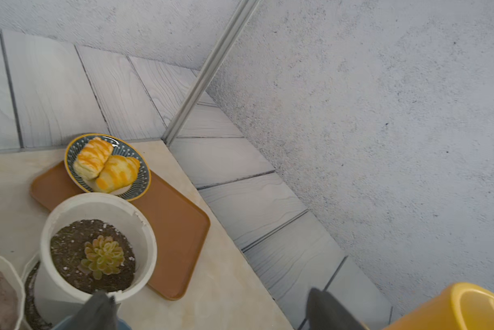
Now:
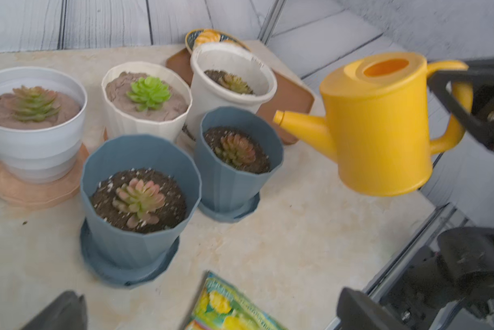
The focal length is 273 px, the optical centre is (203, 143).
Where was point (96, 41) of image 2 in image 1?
out of view
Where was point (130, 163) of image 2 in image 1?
out of view
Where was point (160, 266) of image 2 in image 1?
out of view
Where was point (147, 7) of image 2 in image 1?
[16, 112]
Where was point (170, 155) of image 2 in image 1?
out of view
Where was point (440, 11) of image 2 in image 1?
[319, 168]
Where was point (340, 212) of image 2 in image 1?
out of view
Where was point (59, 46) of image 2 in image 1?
out of view
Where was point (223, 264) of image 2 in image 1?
out of view
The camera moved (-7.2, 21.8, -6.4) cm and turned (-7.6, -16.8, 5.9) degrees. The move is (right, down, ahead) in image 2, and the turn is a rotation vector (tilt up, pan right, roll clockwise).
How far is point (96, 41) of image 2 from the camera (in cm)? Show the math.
Same point in image 1: out of view, so can't triangulate
Estimated depth ≈ 67.8 cm
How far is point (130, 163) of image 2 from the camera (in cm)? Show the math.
Same point in image 1: out of view, so can't triangulate
Estimated depth ≈ 37.3 cm
